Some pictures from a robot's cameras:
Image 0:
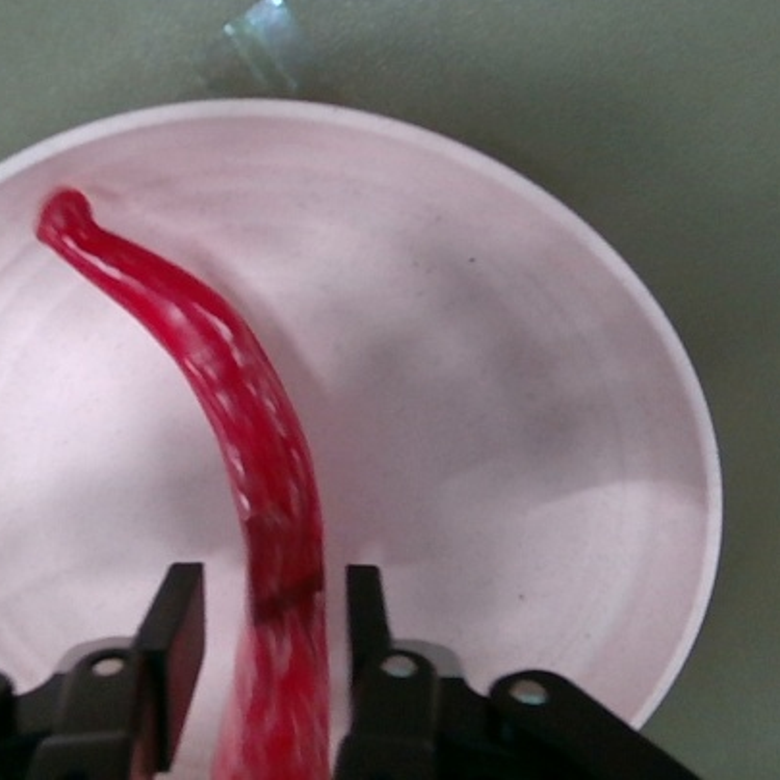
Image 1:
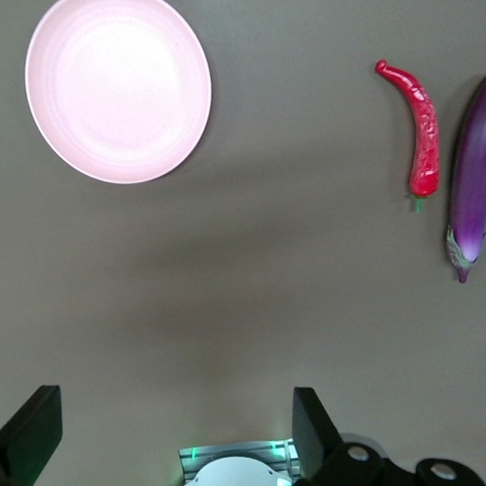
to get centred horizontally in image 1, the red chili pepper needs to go left.
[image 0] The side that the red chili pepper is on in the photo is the left.
